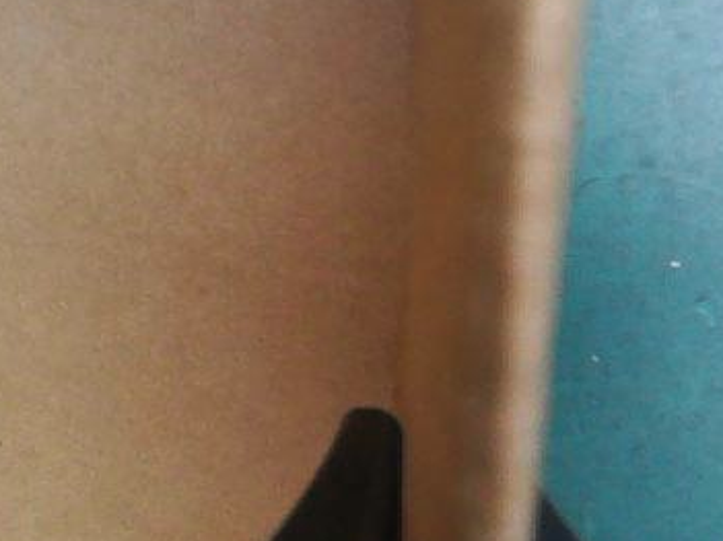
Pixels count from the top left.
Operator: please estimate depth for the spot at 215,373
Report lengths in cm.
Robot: 16.9 centimetres.
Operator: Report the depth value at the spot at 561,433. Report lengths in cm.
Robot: 16.8 centimetres or so.
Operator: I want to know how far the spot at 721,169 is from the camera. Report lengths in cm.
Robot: 15.5 centimetres or so.
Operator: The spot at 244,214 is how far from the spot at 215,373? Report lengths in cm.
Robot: Looks like 2.8 centimetres.
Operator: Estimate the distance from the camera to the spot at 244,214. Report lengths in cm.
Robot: Approximately 16.1 centimetres.
